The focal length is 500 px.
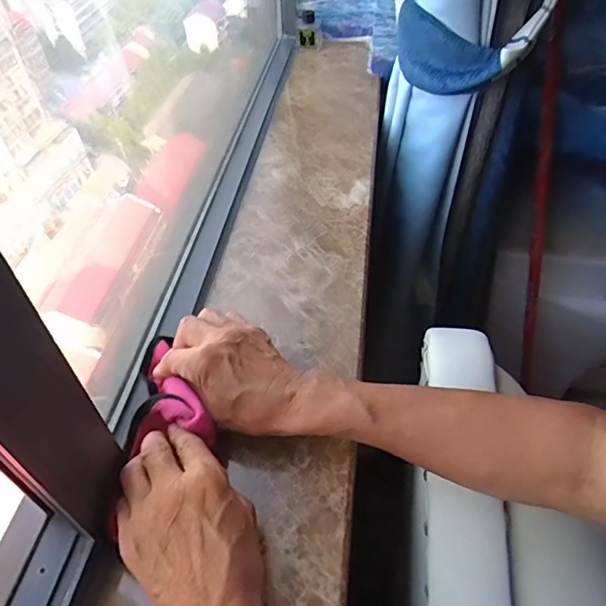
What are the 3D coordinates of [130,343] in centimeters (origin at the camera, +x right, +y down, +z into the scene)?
(-15.9, 3.7, 46.5)

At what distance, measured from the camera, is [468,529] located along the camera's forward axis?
1.273 ft

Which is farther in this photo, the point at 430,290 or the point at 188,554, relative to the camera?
the point at 430,290

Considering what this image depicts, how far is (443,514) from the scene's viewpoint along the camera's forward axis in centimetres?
39.4

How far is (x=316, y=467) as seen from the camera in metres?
0.390

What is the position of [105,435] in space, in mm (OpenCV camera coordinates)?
(-131, 87, 337)

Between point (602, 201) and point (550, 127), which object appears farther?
point (602, 201)

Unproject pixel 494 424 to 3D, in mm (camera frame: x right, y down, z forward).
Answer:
(131, 83, 341)

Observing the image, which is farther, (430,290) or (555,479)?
(430,290)

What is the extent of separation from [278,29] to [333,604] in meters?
0.847

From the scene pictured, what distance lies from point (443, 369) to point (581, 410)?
13.6 centimetres

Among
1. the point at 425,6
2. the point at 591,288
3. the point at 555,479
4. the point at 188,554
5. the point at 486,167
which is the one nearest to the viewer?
the point at 188,554

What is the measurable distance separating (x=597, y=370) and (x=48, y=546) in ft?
4.290

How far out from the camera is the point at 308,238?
55.8cm

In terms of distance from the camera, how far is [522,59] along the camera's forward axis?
57.7 cm

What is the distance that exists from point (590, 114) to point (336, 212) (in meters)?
0.459

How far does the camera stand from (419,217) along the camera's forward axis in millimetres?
768

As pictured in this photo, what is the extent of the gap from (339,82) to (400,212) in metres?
0.227

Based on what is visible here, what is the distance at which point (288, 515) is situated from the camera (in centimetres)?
36.9

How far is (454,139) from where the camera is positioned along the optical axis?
0.663m

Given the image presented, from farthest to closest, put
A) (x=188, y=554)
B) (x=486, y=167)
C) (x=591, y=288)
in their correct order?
(x=591, y=288)
(x=486, y=167)
(x=188, y=554)

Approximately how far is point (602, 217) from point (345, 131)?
0.527 m

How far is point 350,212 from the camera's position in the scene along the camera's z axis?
0.581 m
